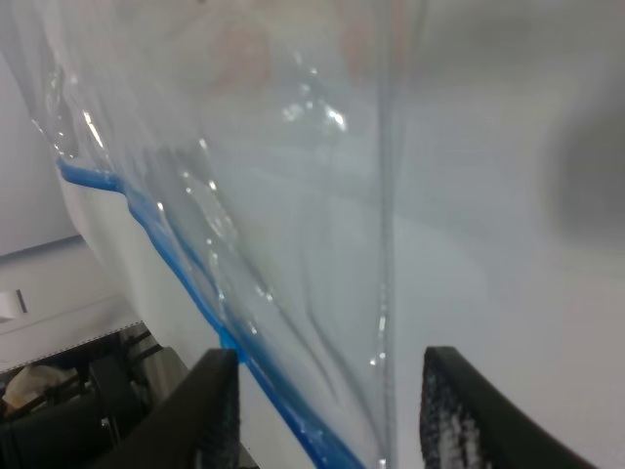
Query: Camera-to-point column 554, row 371 range in centimeters? Roughly is fine. Digits only.
Result: 15
Query: I'd like the distance from the camera to point column 372, row 154. (Unit: centimeters) Roughly is fine. Digits only.
Result: 18
Query: Using depth, how far is point column 372, row 154 from point column 554, row 371 in centimeters? Roughly is fine. Digits only.
Result: 8
Query: Is point column 407, row 78 less than 30 cm from the camera? Return a boolean.
Result: true
Query: Work out how far point column 349, row 206 is from the camera's viewpoint. (Unit: centimeters) Roughly is fine. Digits only.
Result: 20
Query: Taking point column 402, row 114 as the closer one, how much farther is point column 241, row 137 in centimeters? Roughly is fine. Digits only.
Result: 8
Query: How far is point column 241, row 137 to point column 407, row 78 in centimeters? Roughly is fine. Digits only.
Result: 10
